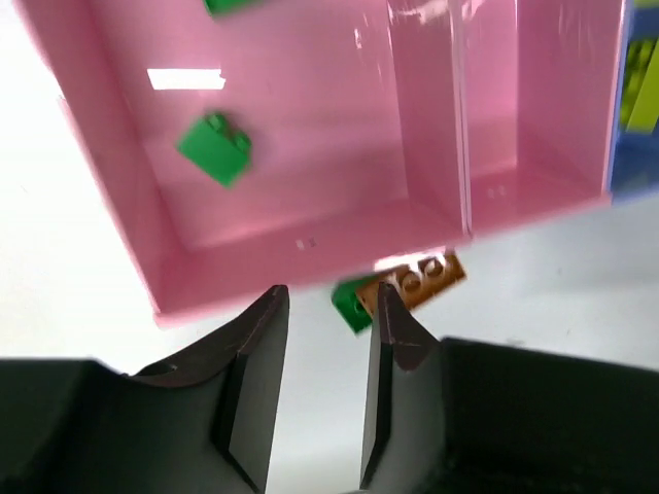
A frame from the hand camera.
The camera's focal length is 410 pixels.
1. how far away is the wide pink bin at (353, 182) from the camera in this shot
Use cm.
24.2 cm.
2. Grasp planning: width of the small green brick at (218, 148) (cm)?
roughly 3.1 cm
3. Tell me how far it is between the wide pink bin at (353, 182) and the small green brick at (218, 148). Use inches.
Just about 3.3 in.
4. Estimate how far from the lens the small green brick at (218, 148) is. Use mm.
Somewhere near 191 mm.
